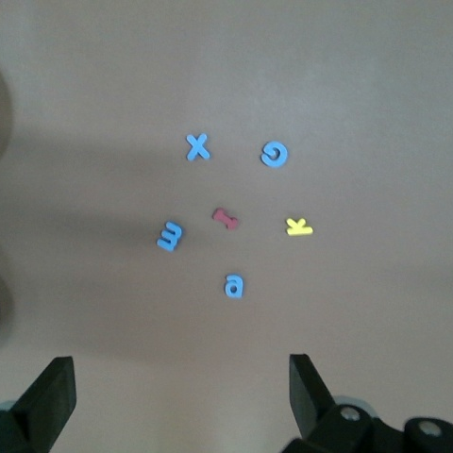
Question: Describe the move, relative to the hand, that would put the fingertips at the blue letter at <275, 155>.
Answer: To bring the fingertips to the blue letter at <275, 155>, the gripper must move 101 millimeters to the right, 117 millimeters up and 320 millimeters forward.

